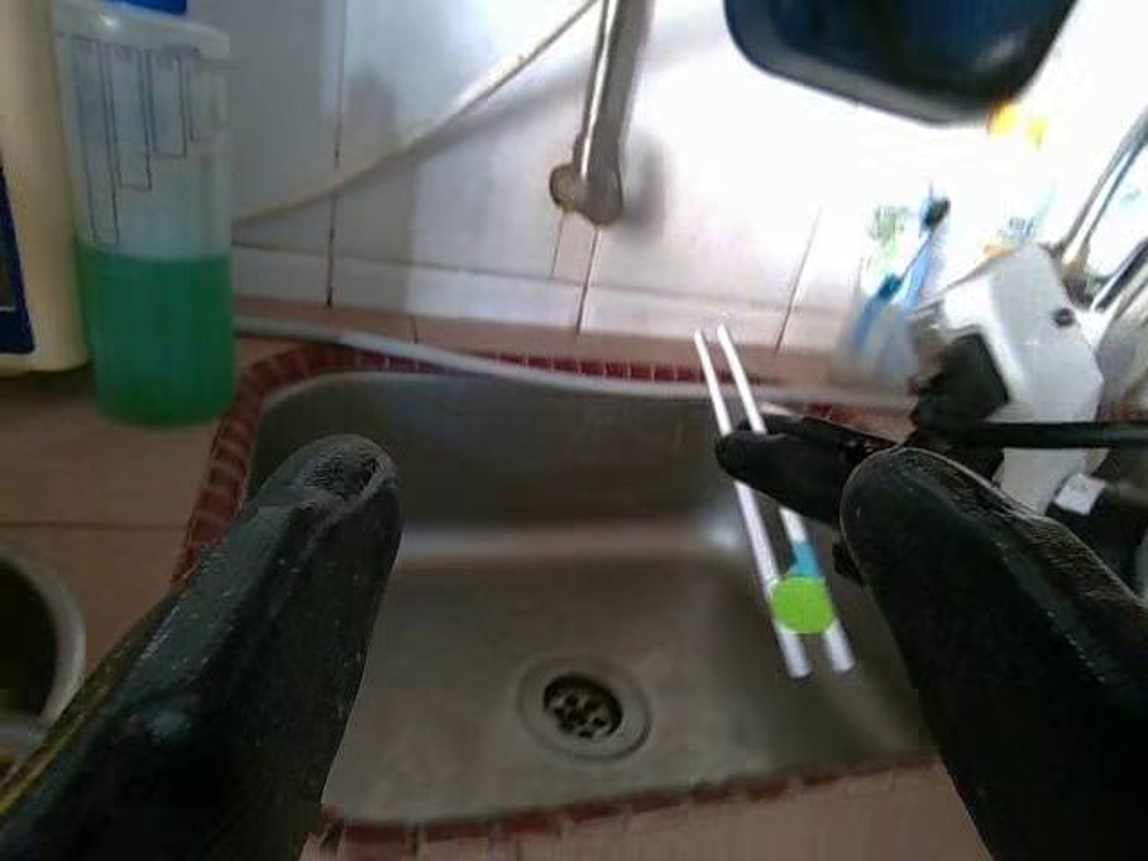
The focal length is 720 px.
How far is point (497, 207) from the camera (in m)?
0.517
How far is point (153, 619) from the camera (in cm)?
6.2
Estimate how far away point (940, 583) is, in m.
0.080
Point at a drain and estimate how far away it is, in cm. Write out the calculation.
Pixel: (580, 705)
Edge pixels: (519, 708), (646, 708)
Size in the image = 646 − 519 = 127 px
True size ≈ 8.2 cm
Distance = focal length × true size ÷ size in the image = 720 × 8.2 ÷ 127 = 46.5 cm
